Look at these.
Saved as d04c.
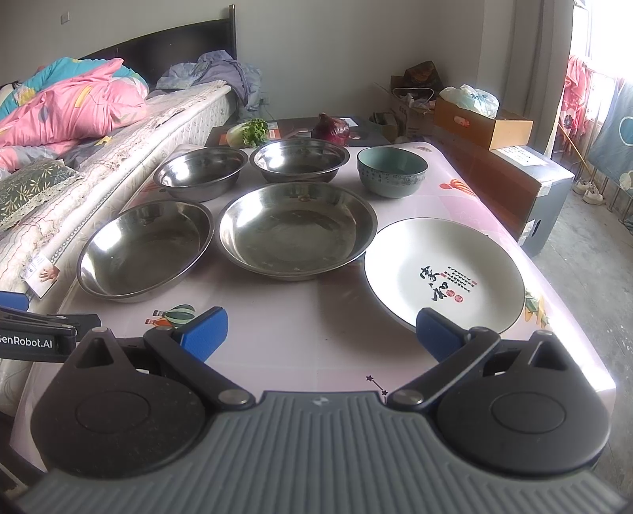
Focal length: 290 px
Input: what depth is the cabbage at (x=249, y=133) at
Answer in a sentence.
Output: It's 70 centimetres away.
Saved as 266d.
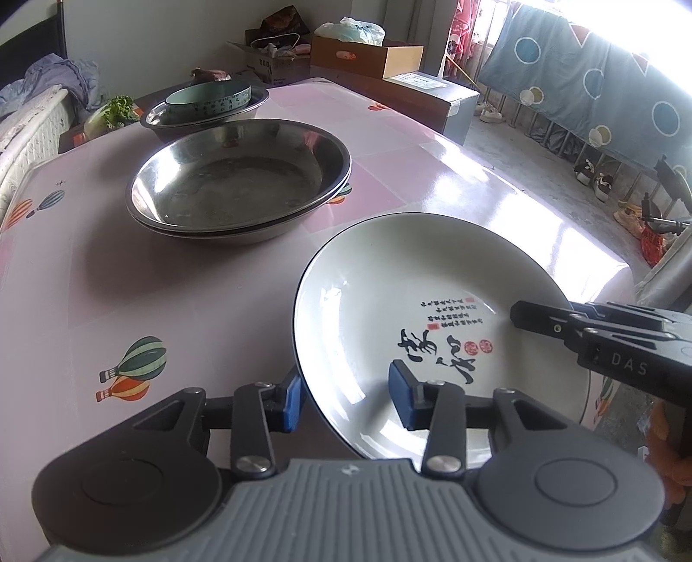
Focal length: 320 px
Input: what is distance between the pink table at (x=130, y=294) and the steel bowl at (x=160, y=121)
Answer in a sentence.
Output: That's roughly 25 centimetres.
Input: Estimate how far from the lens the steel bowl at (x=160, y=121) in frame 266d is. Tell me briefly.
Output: Roughly 31 centimetres from the viewpoint.
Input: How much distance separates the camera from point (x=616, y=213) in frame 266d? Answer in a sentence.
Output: I'd say 141 centimetres.
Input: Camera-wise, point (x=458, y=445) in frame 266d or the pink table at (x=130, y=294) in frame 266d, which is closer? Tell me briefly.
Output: Point (x=458, y=445) in frame 266d, it seems.
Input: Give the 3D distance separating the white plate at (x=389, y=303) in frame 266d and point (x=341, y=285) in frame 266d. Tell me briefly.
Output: approx 3 centimetres
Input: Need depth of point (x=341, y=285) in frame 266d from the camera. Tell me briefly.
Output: Roughly 19 centimetres.
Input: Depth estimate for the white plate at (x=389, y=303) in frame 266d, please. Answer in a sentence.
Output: That's 19 centimetres.
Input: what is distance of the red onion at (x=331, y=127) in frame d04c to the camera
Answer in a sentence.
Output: The red onion at (x=331, y=127) in frame d04c sits about 72 centimetres away.
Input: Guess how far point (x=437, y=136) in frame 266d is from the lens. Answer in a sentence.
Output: Point (x=437, y=136) in frame 266d sits about 41 centimetres away.
